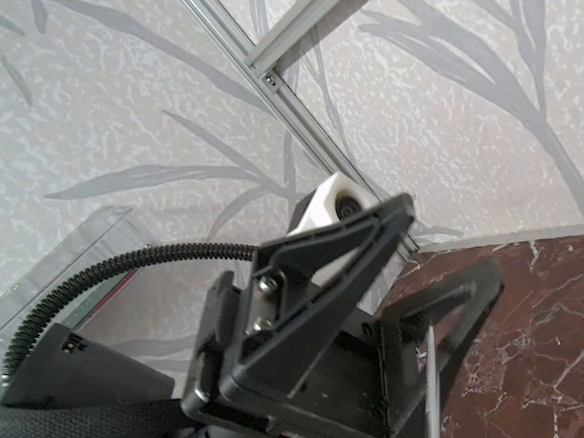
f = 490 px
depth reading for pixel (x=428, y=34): 23.6 inches.
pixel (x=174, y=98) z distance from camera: 32.5 inches.
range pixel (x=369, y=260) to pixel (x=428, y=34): 19.9 inches.
